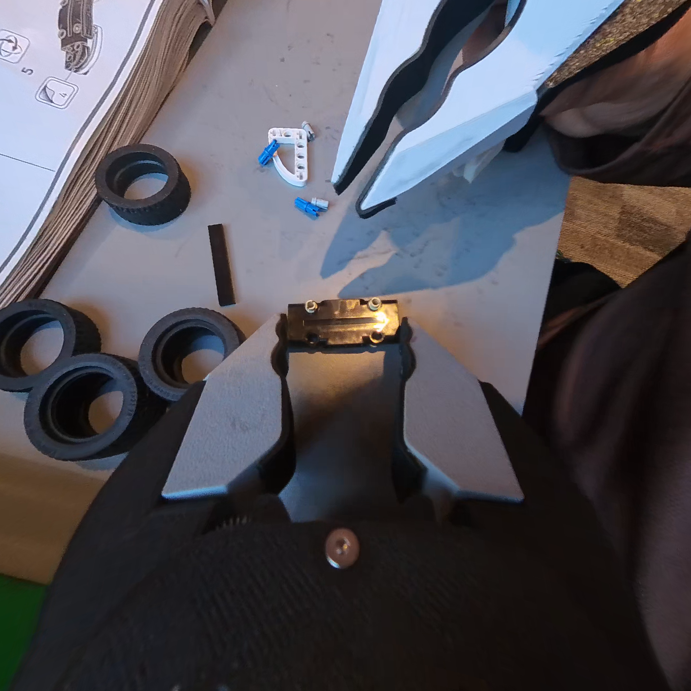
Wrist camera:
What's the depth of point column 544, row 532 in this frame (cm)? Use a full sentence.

Along the camera's viewing axis, point column 544, row 532 is 5.6 centimetres out.

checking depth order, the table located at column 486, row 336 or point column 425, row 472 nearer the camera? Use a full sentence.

Looking at the table located at column 486, row 336 and point column 425, row 472, the camera sits closer to point column 425, row 472.

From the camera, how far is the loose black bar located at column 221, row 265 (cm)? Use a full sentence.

The camera is separated from the loose black bar located at column 221, row 265 by 15.6 centimetres.

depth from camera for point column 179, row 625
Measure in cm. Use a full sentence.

The depth of point column 179, row 625 is 4.2 centimetres.

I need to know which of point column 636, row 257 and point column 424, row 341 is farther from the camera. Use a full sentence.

Given point column 636, row 257 and point column 424, row 341, the farther one from the lens is point column 636, row 257.

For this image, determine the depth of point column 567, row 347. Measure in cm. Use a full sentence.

From where the picture was taken, point column 567, row 347 is about 20.5 centimetres away.

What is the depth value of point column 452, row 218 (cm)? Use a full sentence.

Judging by eye, point column 452, row 218 is 17.8 centimetres from the camera.

